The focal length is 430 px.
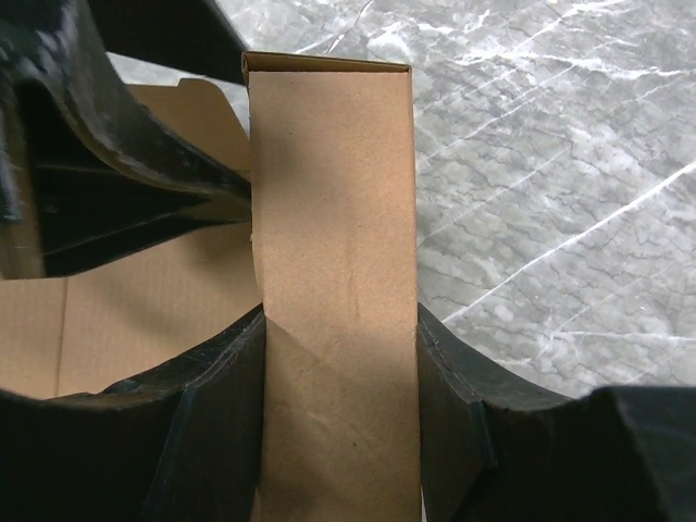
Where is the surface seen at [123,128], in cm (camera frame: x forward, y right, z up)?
(8.4, -4.6, 2.6)

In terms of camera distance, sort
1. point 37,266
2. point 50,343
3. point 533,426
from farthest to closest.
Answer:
point 50,343, point 37,266, point 533,426

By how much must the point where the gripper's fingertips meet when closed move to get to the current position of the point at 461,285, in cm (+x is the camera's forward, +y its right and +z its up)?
(6.4, 5.8, 0.5)

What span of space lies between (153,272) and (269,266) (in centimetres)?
10.9

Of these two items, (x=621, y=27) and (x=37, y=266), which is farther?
(x=621, y=27)

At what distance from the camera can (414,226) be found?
122 mm

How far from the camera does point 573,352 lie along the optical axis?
0.698 ft

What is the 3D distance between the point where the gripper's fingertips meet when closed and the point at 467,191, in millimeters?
107

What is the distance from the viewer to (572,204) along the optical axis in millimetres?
222

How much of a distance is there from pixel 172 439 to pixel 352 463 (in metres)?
0.07

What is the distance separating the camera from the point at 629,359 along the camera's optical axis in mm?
214

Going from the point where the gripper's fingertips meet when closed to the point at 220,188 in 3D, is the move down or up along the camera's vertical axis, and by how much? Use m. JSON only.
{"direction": "up", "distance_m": 0.040}

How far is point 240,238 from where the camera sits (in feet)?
0.69

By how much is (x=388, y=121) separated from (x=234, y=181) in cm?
5.2

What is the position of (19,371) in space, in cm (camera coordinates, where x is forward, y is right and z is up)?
(19.6, -15.6, -5.2)

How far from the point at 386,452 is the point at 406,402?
0.01 metres

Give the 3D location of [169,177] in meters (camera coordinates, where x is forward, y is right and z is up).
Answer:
(0.103, -0.045, 0.020)

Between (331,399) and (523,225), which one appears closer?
(331,399)

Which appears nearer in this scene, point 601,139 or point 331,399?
point 331,399

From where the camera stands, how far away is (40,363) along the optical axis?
19.7 cm

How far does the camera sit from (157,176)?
9.8cm

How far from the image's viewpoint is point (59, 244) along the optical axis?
113 millimetres

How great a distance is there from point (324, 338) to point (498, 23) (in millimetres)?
206

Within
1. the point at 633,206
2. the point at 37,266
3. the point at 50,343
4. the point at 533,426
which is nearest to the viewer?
the point at 533,426

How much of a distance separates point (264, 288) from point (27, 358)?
0.15 meters

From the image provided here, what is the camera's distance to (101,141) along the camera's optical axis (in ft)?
0.24

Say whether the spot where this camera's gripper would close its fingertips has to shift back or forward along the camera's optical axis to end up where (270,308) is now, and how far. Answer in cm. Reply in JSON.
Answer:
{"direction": "back", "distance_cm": 2.6}
